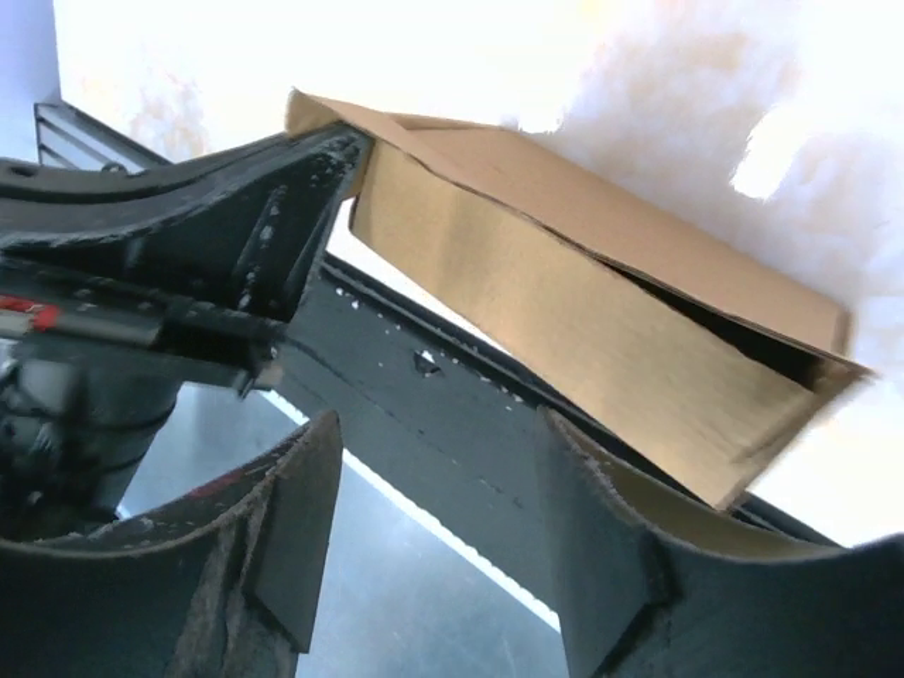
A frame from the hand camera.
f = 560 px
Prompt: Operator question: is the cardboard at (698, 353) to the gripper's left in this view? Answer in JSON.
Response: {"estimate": false}

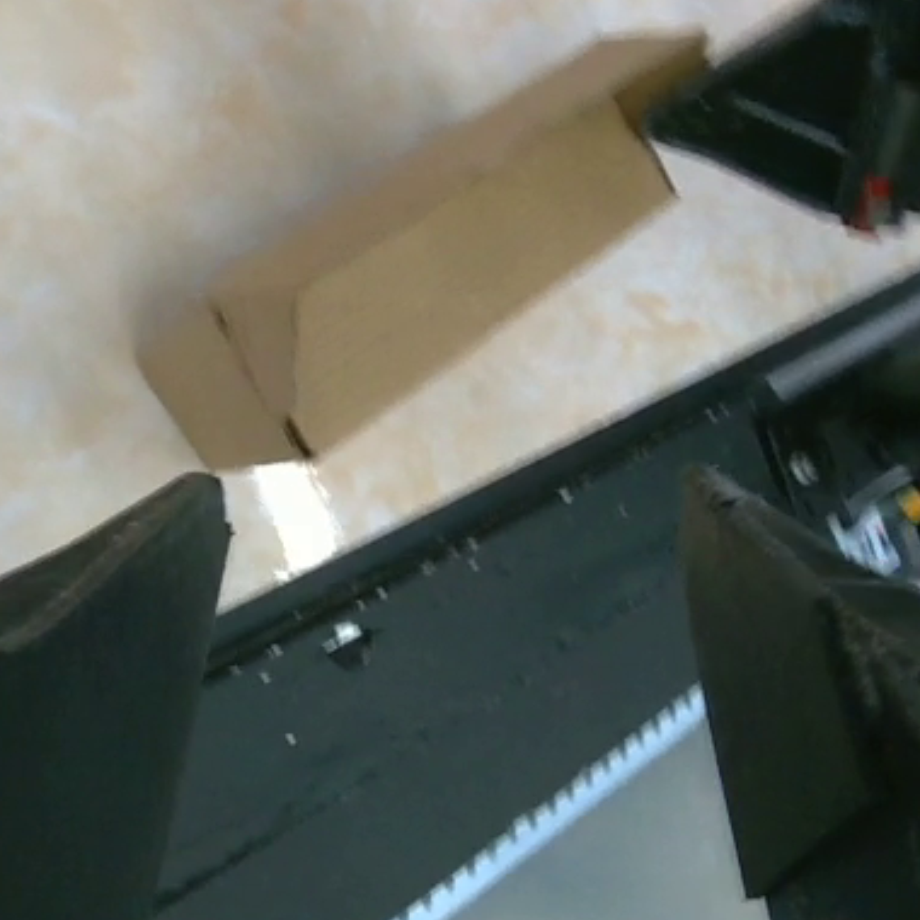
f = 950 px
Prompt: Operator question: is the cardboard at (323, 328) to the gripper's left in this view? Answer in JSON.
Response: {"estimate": true}

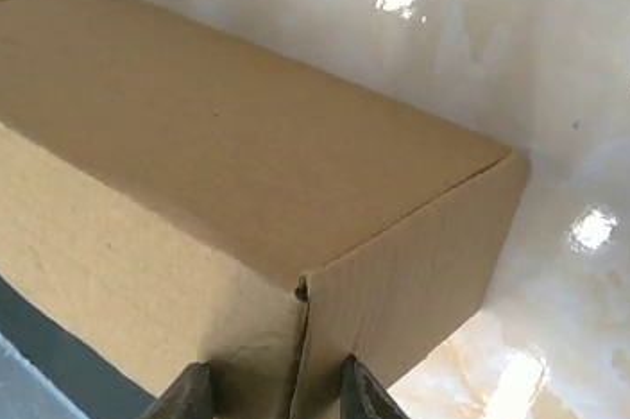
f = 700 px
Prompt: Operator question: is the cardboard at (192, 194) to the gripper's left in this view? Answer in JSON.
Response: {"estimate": true}

